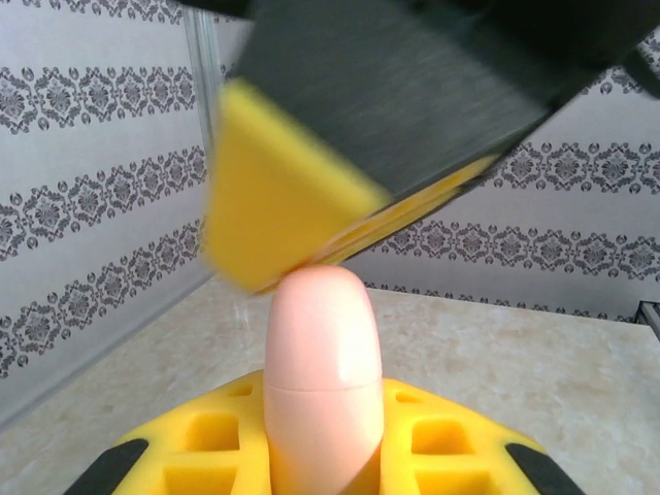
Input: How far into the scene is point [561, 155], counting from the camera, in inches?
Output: 22.7
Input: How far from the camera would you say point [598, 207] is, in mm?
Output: 586
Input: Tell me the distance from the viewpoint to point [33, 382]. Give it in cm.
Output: 50.6
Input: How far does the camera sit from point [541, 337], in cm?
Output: 54.7
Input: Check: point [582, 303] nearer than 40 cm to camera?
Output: No
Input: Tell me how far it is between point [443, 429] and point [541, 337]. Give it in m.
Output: 0.558
